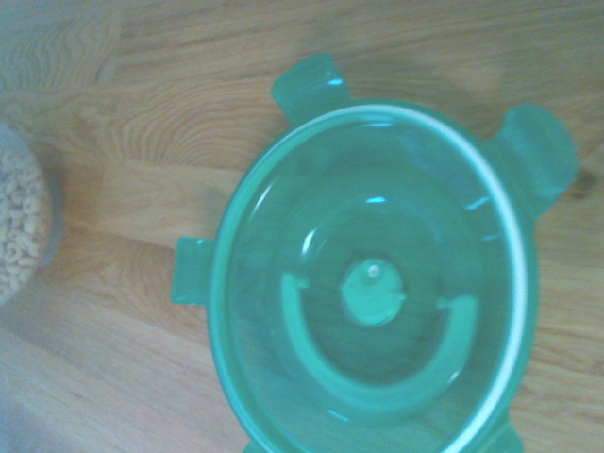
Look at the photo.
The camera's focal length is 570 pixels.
| point 75,283 depth estimate | 41.5 centimeters |
| sensor-to-point 86,173 distance | 41.1 centimeters |
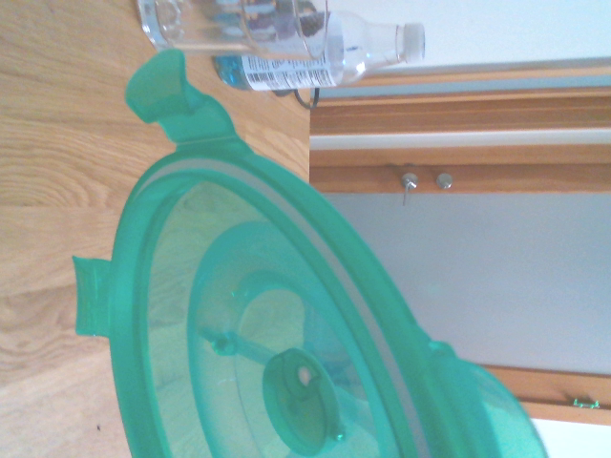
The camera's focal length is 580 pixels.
| point 274,16 depth estimate | 46.5 centimeters |
| sensor-to-point 114,162 distance | 45.0 centimeters |
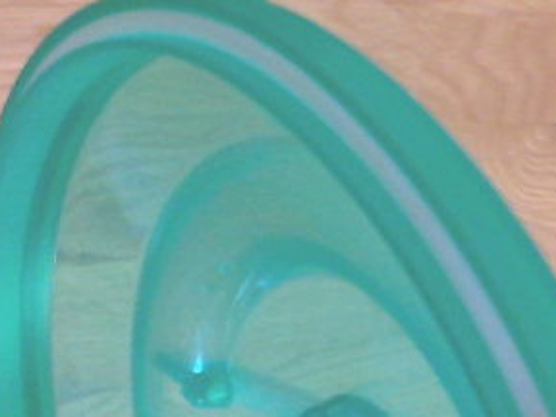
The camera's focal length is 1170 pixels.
| point 516,114 depth estimate | 59.4 centimeters |
| sensor-to-point 520,190 distance | 61.1 centimeters |
